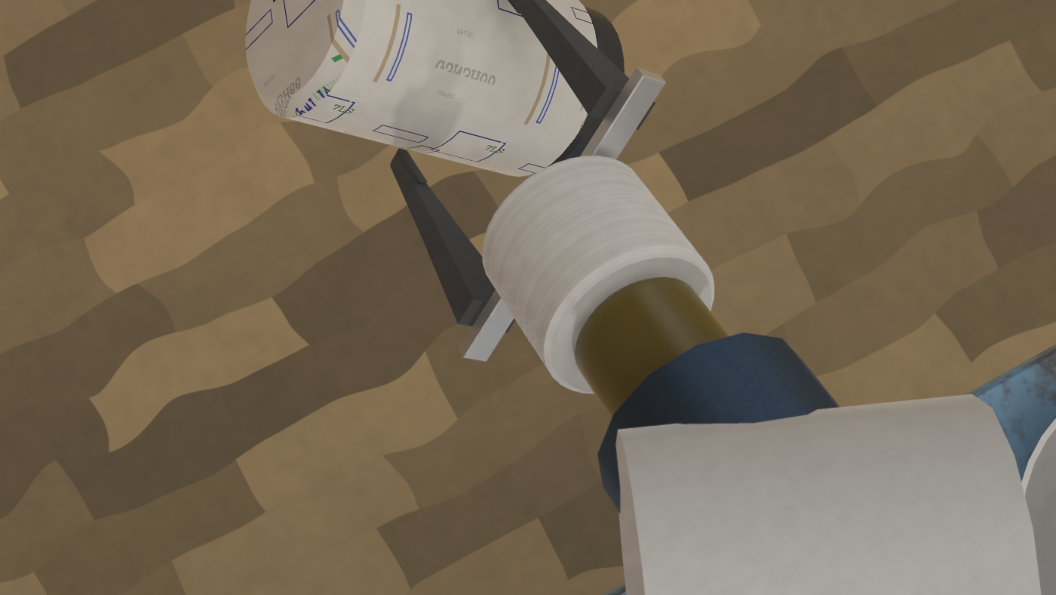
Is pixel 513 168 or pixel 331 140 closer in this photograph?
pixel 513 168

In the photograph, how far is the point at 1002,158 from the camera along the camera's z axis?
158.9 centimetres

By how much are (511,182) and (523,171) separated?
814mm

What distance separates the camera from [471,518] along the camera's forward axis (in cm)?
155.6

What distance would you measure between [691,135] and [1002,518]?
1.097 meters

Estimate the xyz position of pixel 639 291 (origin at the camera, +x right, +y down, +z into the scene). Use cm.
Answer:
(3.7, -0.2, 61.5)

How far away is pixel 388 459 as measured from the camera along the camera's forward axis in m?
1.560

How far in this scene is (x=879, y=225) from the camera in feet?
5.193

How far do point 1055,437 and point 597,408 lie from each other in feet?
2.345

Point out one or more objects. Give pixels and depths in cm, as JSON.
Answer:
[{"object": "jar", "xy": [427, 76], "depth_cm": 70.5}]

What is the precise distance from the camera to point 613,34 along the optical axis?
2.536ft

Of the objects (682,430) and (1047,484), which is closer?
(682,430)

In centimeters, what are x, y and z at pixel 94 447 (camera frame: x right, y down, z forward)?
(-36.8, 12.7, 156.0)

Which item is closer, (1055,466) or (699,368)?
(699,368)

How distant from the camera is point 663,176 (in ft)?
5.205

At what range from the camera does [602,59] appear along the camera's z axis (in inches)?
26.72

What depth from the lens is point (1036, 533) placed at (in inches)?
34.70

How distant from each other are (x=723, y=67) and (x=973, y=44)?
21.9 centimetres
